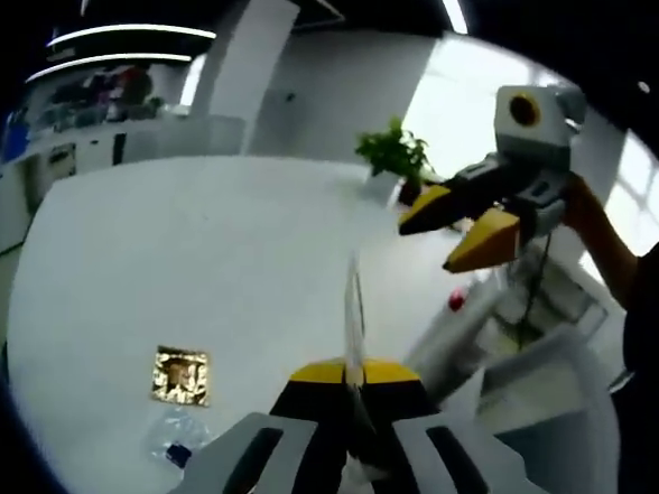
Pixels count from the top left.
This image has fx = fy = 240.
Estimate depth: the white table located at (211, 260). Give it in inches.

About 13.7 in.

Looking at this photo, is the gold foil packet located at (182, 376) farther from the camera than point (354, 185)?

No.

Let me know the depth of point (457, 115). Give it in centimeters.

About 181.9 cm.

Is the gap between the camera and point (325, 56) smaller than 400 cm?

Yes.

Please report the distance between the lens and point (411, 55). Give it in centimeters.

About 183.0 cm.

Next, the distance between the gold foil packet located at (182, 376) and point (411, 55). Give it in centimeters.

About 292.7 cm.

